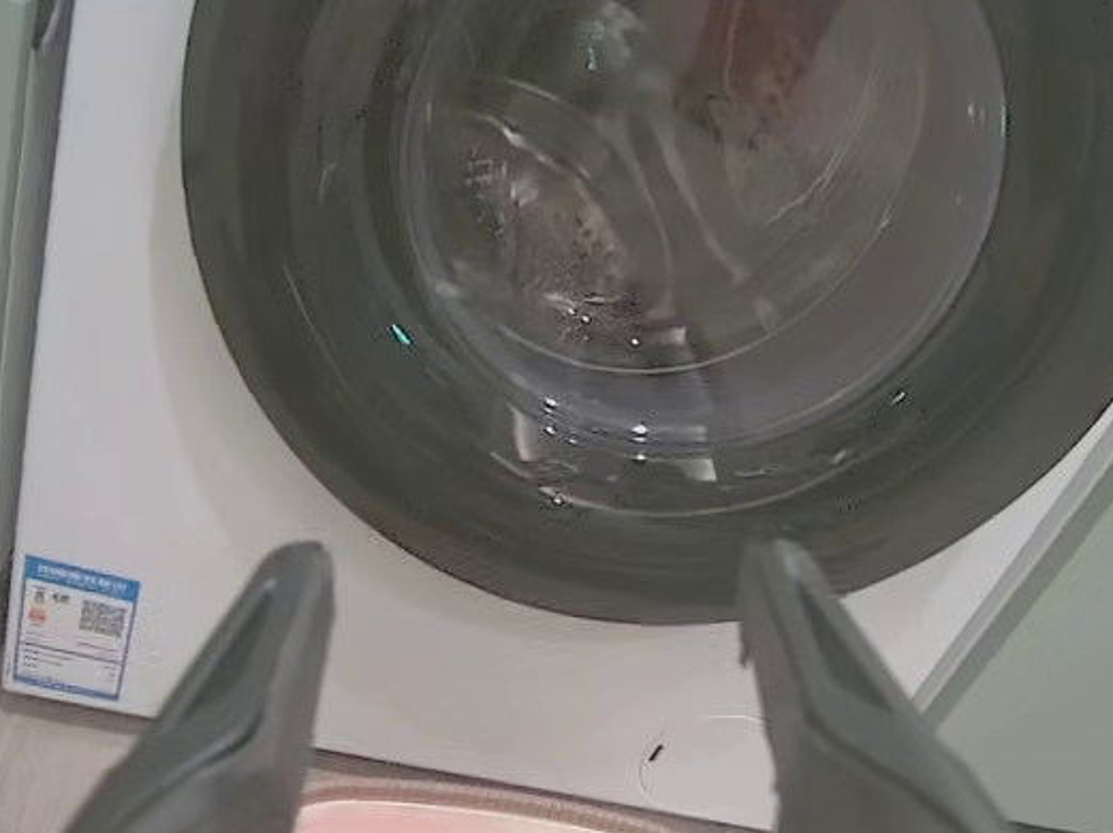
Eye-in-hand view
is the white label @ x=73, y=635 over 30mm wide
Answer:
Yes
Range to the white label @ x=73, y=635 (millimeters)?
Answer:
674
